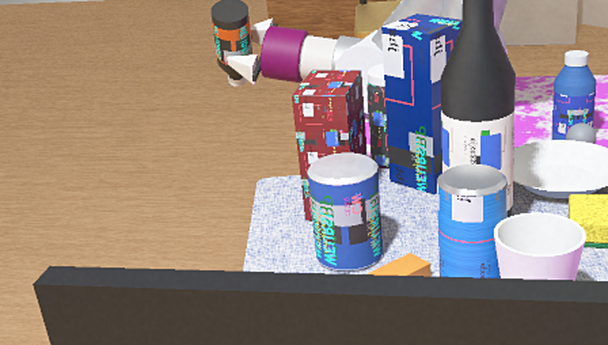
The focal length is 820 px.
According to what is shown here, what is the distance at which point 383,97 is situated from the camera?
1.057 meters

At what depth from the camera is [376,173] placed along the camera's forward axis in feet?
2.779

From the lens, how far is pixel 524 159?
1.057 m

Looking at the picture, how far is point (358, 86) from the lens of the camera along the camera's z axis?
97.2 cm

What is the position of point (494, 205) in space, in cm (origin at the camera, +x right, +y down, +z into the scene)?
(17.8, 3.1, 75.6)

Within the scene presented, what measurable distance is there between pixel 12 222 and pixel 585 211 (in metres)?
2.264

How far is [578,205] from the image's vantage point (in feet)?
2.926

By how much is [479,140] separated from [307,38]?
512mm

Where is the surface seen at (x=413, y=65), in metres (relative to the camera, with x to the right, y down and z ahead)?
(0.129, -0.125, 0.969)

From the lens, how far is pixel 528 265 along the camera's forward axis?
0.714 meters

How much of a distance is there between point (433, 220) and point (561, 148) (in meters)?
0.231

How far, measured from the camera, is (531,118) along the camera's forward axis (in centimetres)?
122.1

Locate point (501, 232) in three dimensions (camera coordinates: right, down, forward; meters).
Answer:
(0.186, 0.057, 0.764)

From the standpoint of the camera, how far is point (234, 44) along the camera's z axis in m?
1.284

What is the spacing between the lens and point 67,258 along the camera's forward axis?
2.482 meters

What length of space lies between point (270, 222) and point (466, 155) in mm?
269

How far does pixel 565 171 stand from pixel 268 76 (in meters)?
0.497
